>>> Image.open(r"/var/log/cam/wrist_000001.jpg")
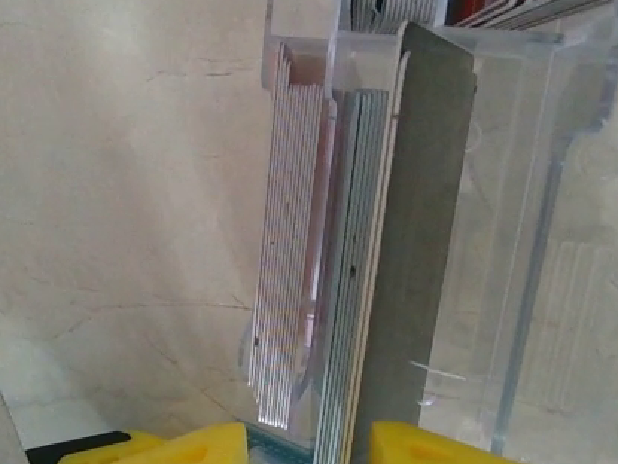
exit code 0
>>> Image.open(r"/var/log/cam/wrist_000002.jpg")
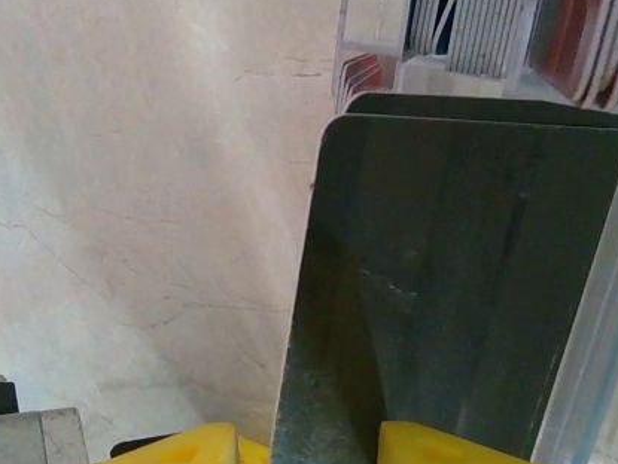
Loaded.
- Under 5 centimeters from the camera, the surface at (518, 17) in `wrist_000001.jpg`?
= no
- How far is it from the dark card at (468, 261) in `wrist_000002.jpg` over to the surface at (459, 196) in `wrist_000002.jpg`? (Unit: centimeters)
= 1.0
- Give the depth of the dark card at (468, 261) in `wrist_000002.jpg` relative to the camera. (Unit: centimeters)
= 8.3
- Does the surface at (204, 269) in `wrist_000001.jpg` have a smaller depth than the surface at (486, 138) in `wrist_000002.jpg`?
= no
